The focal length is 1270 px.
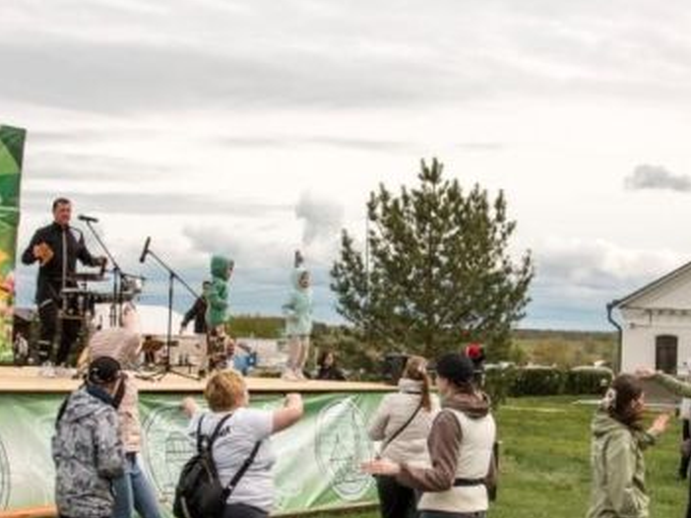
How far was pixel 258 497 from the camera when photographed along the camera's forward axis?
7540 millimetres

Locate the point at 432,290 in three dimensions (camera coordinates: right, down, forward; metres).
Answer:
(1.77, 0.65, 25.82)

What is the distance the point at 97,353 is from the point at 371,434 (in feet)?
6.35

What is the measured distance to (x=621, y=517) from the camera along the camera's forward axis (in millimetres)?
7136

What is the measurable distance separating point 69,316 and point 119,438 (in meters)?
7.20

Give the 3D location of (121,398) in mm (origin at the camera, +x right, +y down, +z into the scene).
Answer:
(-1450, 907, 8254)

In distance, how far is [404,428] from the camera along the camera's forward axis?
8688mm

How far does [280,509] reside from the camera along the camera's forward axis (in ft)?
44.4

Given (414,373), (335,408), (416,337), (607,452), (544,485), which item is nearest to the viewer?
(607,452)

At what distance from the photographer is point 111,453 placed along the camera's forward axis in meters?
7.54

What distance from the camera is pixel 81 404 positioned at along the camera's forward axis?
7655 mm

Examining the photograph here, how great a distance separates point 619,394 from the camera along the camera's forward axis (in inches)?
289

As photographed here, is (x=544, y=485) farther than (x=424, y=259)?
No

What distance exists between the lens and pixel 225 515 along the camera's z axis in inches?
294

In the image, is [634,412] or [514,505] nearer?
[634,412]

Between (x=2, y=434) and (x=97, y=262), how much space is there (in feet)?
13.7

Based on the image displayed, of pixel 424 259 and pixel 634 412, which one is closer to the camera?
pixel 634 412

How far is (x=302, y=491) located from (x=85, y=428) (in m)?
6.57

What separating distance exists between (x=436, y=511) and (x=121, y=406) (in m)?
2.76

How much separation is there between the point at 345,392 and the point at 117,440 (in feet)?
23.8

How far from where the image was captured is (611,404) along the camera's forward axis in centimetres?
737

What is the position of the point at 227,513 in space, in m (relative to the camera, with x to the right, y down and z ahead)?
(-0.70, 1.50, 7.48)

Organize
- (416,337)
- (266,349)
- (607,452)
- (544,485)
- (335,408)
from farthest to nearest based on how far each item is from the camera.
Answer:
(266,349) → (416,337) → (544,485) → (335,408) → (607,452)
